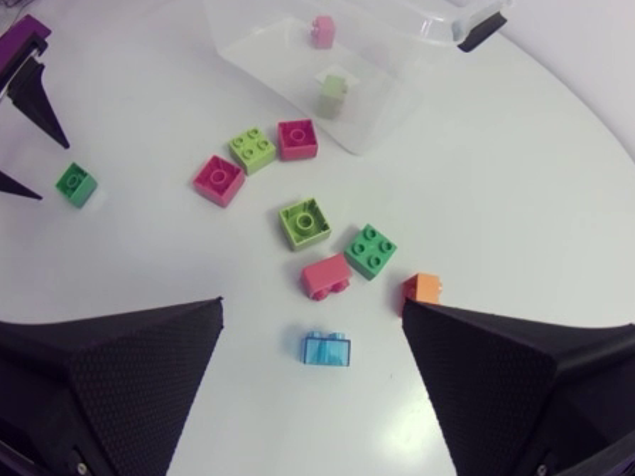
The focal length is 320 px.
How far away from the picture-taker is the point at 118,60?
324 mm

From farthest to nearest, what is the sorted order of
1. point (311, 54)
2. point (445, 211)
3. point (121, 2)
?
point (121, 2), point (445, 211), point (311, 54)

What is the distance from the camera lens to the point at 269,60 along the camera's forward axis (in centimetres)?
27.8

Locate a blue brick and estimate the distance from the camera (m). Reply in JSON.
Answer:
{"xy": [327, 348], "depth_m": 0.214}

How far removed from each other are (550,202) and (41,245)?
56.8 centimetres

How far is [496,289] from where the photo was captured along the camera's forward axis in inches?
10.78

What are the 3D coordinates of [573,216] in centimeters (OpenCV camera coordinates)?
(32.8, -2.3, 31.9)

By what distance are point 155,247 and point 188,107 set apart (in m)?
0.16

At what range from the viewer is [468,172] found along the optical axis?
0.32m

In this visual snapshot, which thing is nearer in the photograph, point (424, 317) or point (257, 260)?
point (424, 317)

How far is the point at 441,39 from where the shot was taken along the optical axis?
0.14 meters

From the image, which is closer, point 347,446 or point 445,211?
point 347,446

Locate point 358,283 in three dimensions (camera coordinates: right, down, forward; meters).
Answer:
(0.034, 0.037, 0.262)

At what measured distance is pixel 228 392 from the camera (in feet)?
0.72

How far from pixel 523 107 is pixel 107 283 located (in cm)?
55.3

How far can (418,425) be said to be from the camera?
0.741 ft

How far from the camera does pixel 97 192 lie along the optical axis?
10.29 inches

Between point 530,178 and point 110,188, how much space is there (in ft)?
1.53
